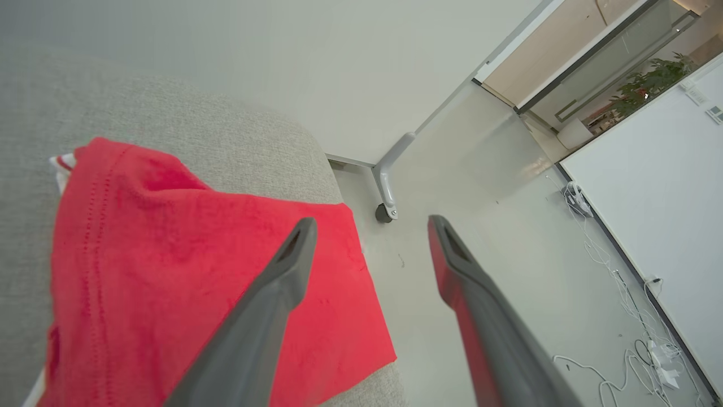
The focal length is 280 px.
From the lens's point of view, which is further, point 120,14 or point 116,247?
point 120,14

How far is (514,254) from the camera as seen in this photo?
1.486m

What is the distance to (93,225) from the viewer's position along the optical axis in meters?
0.128

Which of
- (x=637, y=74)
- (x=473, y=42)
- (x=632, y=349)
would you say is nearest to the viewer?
(x=473, y=42)

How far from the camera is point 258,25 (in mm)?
466

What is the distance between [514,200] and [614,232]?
55.09 inches

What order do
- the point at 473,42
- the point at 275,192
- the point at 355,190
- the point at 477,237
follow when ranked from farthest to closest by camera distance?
the point at 477,237 → the point at 355,190 → the point at 473,42 → the point at 275,192

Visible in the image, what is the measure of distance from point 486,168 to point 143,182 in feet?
6.646

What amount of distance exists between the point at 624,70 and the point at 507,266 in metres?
3.238

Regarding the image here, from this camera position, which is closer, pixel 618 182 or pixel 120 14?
pixel 120 14

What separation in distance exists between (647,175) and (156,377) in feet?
10.959

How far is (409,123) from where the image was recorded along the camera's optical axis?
782 mm

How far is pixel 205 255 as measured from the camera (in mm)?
162

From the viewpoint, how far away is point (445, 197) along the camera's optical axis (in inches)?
55.14

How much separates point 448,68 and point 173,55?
0.563m

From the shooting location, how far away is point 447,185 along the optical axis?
1.471m

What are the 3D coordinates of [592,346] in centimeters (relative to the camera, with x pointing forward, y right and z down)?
(141.3, 121.2, 75.6)

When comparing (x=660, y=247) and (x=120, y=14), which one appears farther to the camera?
(x=660, y=247)

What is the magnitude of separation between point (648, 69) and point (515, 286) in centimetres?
327.7

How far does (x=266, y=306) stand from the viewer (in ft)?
0.233

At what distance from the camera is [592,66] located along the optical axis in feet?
9.866

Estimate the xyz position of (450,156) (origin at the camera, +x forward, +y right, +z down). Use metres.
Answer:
(1.687, 0.541, -0.274)

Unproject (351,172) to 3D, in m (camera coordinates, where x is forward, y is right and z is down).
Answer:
(1.054, -0.038, -0.113)
